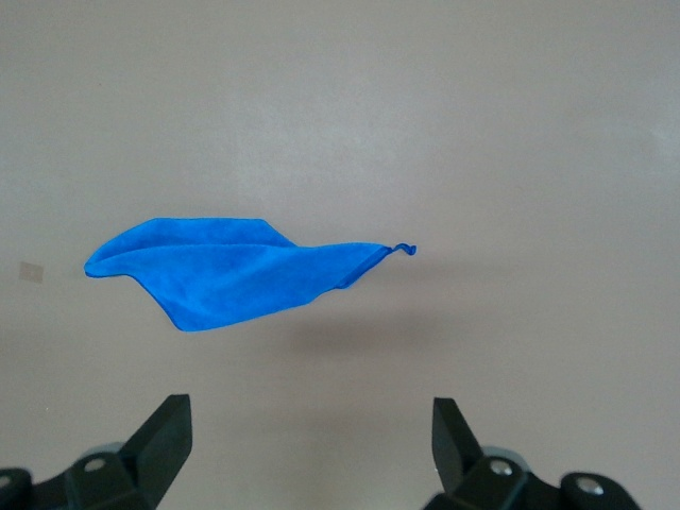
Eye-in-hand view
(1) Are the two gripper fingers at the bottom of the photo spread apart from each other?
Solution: Yes, there is an open gap between the two fingers.
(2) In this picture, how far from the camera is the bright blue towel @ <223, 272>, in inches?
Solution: 21.5 in
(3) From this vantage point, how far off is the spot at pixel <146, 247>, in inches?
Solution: 21.2 in
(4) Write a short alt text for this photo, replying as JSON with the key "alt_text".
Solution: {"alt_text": "A crumpled bright blue cloth lying on a plain pale surface"}
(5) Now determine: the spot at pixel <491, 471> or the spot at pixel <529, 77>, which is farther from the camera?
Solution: the spot at pixel <529, 77>
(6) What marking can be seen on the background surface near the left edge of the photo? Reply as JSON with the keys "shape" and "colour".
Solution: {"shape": "small square-like patch", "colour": "tan"}
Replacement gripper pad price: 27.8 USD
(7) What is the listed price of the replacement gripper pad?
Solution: 27.8 USD
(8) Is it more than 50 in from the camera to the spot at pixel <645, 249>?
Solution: no
